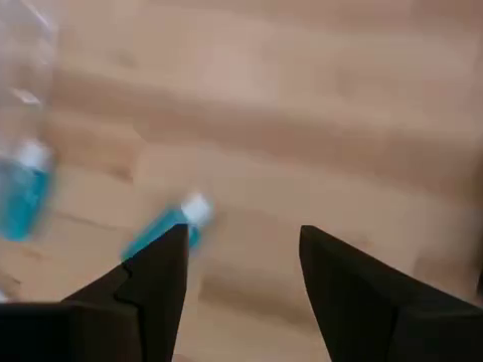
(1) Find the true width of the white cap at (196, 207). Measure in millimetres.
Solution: 23
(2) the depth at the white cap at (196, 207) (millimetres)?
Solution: 274
